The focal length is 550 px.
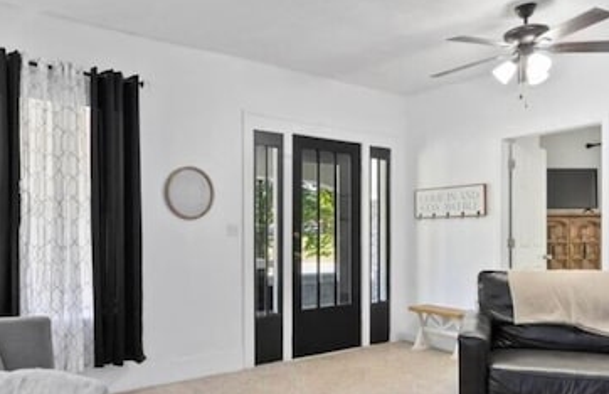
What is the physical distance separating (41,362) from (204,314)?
1885mm

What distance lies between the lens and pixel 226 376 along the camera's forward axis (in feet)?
13.8

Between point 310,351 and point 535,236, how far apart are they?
236 centimetres

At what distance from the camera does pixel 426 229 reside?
5711mm

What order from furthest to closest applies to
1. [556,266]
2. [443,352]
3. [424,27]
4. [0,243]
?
[556,266]
[443,352]
[424,27]
[0,243]

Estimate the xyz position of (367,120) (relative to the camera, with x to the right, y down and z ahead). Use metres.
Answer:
(0.61, -0.74, 5.62)

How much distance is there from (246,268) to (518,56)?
2518 mm

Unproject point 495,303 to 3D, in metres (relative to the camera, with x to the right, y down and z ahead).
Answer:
(1.20, 0.68, 3.51)

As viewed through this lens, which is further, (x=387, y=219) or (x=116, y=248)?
(x=387, y=219)

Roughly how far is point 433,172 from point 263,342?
246 centimetres

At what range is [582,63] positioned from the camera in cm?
462

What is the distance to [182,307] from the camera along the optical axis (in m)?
4.17

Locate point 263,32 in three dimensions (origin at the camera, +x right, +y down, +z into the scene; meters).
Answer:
(-0.31, -1.18, 4.14)

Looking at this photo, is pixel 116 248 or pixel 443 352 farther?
pixel 443 352

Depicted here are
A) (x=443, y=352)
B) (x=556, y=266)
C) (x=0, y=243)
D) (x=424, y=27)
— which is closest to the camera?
(x=0, y=243)

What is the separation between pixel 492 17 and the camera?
155 inches

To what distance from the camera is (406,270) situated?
5.80m

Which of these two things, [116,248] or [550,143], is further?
[550,143]

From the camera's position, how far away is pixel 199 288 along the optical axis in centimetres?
428

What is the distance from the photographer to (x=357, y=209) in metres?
5.47

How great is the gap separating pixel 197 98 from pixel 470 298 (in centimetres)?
310

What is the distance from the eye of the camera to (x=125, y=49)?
4.04 metres

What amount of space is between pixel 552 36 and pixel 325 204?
2329mm
